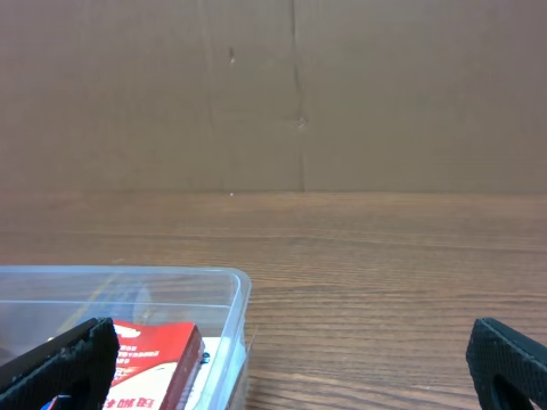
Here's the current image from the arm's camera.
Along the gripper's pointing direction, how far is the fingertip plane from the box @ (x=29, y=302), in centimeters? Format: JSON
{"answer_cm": 18.1}

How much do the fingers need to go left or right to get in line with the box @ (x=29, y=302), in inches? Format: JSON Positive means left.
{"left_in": 8.9}

